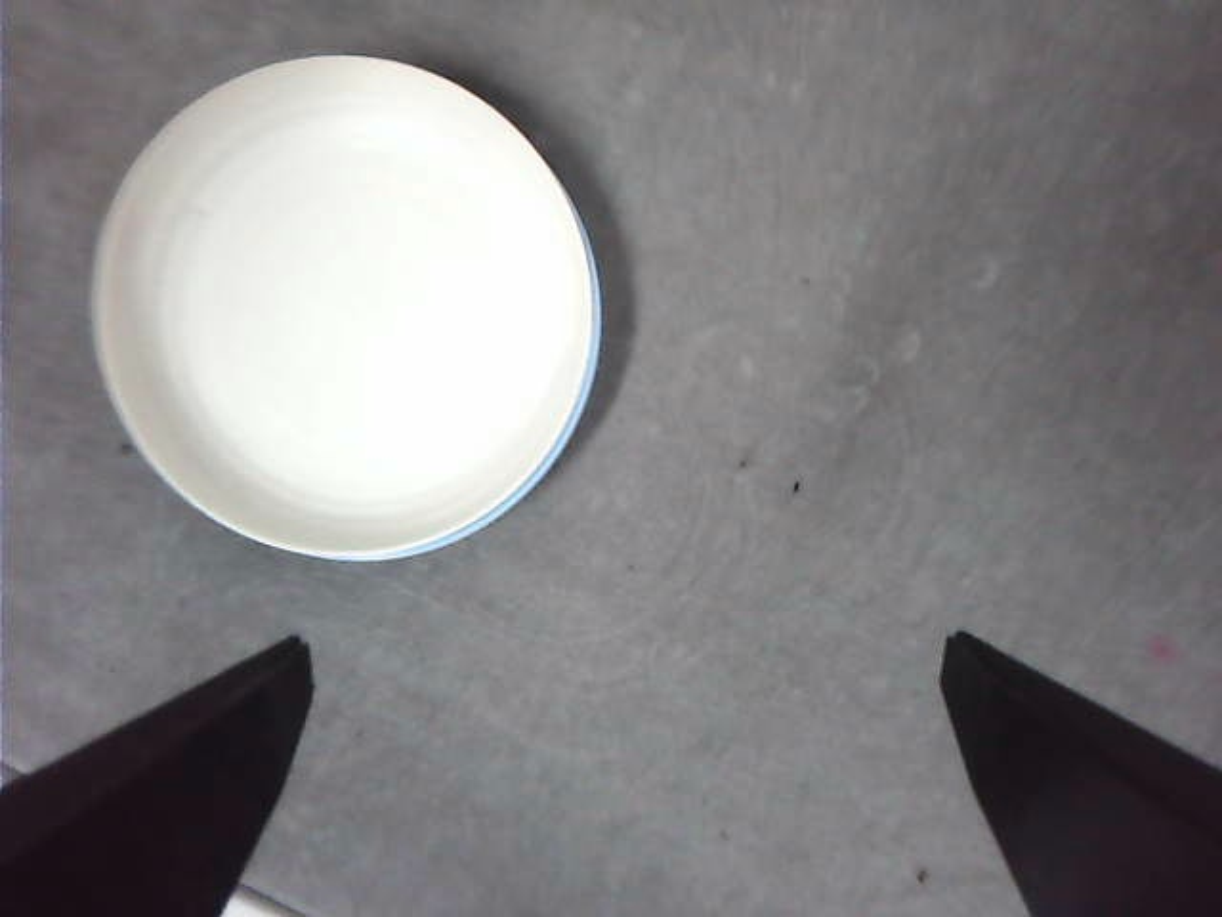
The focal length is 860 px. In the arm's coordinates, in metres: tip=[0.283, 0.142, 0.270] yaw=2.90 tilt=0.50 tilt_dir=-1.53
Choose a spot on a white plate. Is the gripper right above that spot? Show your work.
White plate: pixel (338, 300)
Spot straight below the gripper: (710, 589)
Error right in the picture ~ -0.160 m
Error up in the picture ~ 0.121 m
Picture right, in the arm's axes = (cos(yaw), sin(yaw)) = (cos(2.90), sin(2.90)) = (-0.971, 0.239)
Picture up, in the arm's axes = (-sin(yaw), cos(yaw)) = (-0.239, -0.971)
Move = error right * picture right + error up * picture up = -0.160 * (-0.971, 0.239) + 0.121 * (-0.239, -0.971) = (0.126, -0.156) m
Target = tip + move = (0.283, 0.142) + (0.126, -0.156) = (0.409, -0.014) m
Length of the move = sqrt(0.126**2 + (-0.156)**2) = 0.201 m
Lined up (within 0.02 m)? 0.201 >= 0.02, so no
